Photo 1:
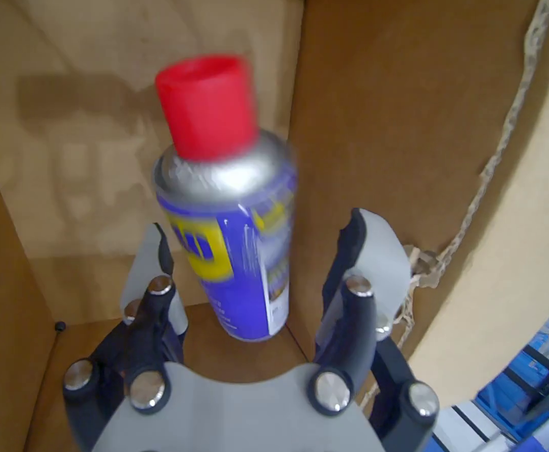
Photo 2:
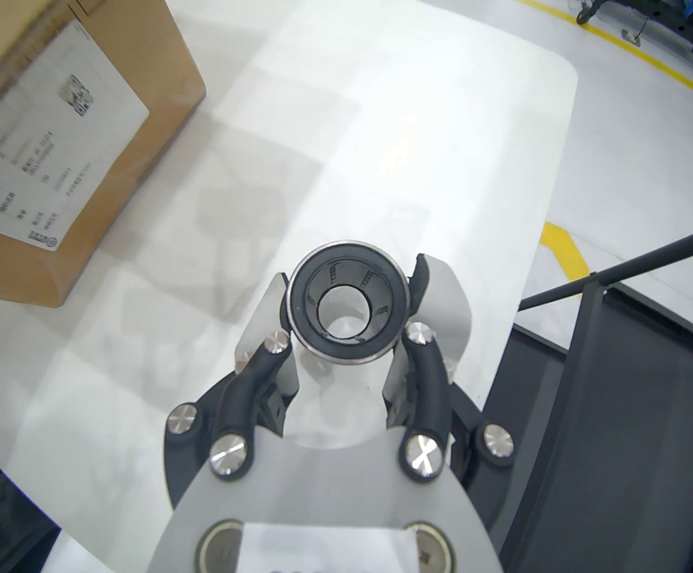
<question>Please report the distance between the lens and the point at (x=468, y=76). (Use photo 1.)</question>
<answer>The camera is separated from the point at (x=468, y=76) by 9.1 cm.</answer>
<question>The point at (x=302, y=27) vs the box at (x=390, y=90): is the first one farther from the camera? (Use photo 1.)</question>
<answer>Yes.</answer>
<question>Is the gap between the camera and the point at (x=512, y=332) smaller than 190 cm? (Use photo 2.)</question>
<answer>Yes.</answer>
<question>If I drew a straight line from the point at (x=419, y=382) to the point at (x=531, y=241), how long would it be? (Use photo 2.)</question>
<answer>Measured in 3D, the distance from the point at (x=419, y=382) to the point at (x=531, y=241) is 19.1 cm.</answer>
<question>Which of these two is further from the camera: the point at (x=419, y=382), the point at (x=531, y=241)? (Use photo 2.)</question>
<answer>Comparing how far the point at (x=419, y=382) and the point at (x=531, y=241) are from the camera, the farther is the point at (x=531, y=241).</answer>
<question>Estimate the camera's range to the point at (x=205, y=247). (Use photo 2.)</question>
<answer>The scene depth at the point at (x=205, y=247) is 20.0 cm.</answer>
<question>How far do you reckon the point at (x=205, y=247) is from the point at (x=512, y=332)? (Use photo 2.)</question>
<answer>The real-world distance between the point at (x=205, y=247) and the point at (x=512, y=332) is approximately 85.0 cm.</answer>
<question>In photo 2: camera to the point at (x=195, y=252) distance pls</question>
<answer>The distance from the camera to the point at (x=195, y=252) is 20.0 cm.</answer>
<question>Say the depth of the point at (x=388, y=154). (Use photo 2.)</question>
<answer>Relative to the camera, the point at (x=388, y=154) sits at a depth of 22.0 cm.</answer>
